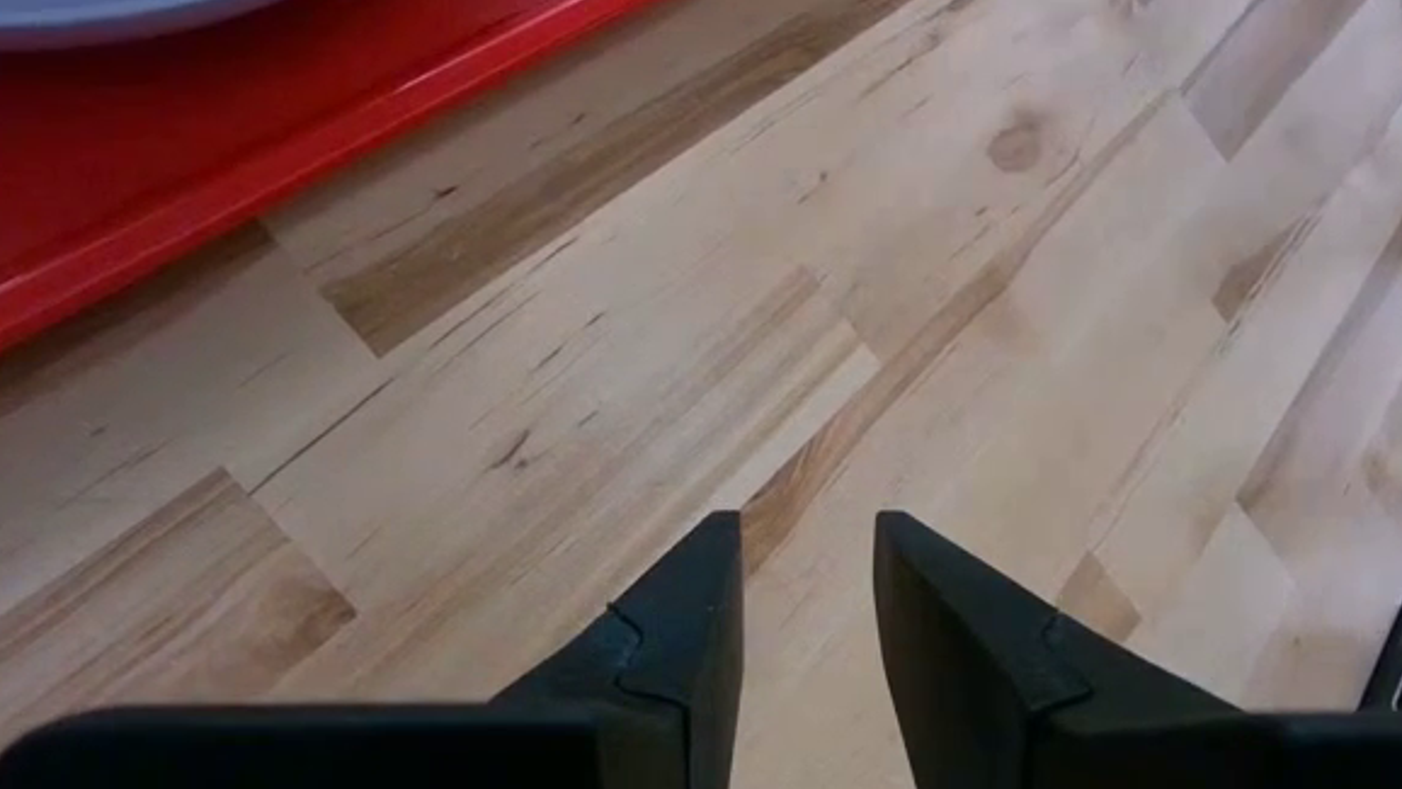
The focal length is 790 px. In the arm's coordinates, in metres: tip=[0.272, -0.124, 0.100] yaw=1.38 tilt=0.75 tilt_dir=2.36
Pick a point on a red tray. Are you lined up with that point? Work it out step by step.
Red tray: at (139, 142)
Where the gripper would land if it went straight down: (601, 583)
Error right in the picture ≈ -0.112 m
Error up in the picture ≈ 0.094 m
Picture right, in the arm's axes = (cos(yaw), sin(yaw)) = (cos(1.38), sin(1.38)) = (0.190, 0.982)
Picture up, in the arm's axes = (-sin(yaw), cos(yaw)) = (-0.982, 0.190)
Move = error right * picture right + error up * picture up = -0.112 * (0.190, 0.982) + 0.094 * (-0.982, 0.190) = (-0.114, -0.092) m
New position = tip + move = (0.272, -0.124) + (-0.114, -0.092) = (0.158, -0.216) m
Distance to move = sqrt((-0.114)^2 + (-0.092)^2) = 0.146 m
Lined up (within 0.02 m)? 0.146 >= 0.02, so no
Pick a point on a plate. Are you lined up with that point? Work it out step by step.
Plate: at (30, 10)
Where the gripper would land if it went straight down: (601, 583)
Error right in the picture ≈ -0.122 m
Error up in the picture ≈ 0.098 m
Picture right, in the arm's axes = (cos(yaw), sin(yaw)) = (cos(1.38), sin(1.38)) = (0.190, 0.982)
Picture up, in the arm's axes = (-sin(yaw), cos(yaw)) = (-0.982, 0.190)
Move = error right * picture right + error up * picture up = -0.122 * (0.190, 0.982) + 0.098 * (-0.982, 0.190) = (-0.119, -0.101) m
New position = tip + move = (0.272, -0.124) + (-0.119, -0.101) = (0.153, -0.225) m
Distance to move = sqrt((-0.119)^2 + (-0.101)^2) = 0.156 m
Lined up (within 0.02 m)? 0.156 >= 0.02, so no
